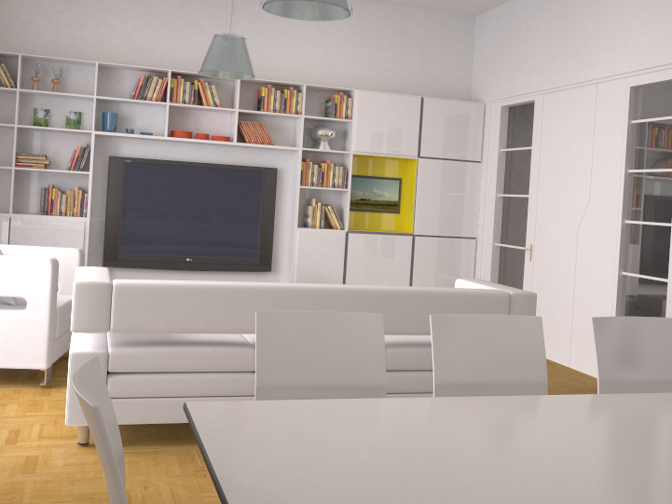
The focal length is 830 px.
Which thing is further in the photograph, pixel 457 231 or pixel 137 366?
pixel 457 231

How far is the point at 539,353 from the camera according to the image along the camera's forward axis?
3.19 metres

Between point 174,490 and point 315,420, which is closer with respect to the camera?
point 315,420

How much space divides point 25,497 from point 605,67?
213 inches

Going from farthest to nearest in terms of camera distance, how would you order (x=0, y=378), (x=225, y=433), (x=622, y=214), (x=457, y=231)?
(x=457, y=231) > (x=622, y=214) > (x=0, y=378) > (x=225, y=433)

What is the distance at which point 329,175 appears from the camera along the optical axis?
854 centimetres

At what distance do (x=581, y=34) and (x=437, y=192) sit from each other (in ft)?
7.73

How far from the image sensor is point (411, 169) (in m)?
8.86

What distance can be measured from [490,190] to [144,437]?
519 centimetres

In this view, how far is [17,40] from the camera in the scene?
788 centimetres

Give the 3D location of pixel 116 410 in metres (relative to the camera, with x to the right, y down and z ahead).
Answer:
(-1.11, 0.80, 4.29)

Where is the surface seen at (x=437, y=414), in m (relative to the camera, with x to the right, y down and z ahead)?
(0.30, 0.48, 2.46)

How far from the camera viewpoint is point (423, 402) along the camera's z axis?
259 cm

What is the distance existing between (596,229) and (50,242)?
490 centimetres

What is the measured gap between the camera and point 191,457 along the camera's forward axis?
4228mm

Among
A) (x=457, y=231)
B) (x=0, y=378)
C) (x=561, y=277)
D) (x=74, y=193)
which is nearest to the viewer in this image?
(x=0, y=378)

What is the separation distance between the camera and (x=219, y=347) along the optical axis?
14.5ft

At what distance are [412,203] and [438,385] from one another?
585 cm

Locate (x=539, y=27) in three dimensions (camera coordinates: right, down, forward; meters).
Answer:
(1.96, -2.17, 7.81)

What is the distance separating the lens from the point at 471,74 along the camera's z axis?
30.2 feet

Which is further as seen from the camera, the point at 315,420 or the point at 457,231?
the point at 457,231

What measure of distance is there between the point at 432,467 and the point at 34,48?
7.15 meters

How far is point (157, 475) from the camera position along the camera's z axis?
3947 millimetres
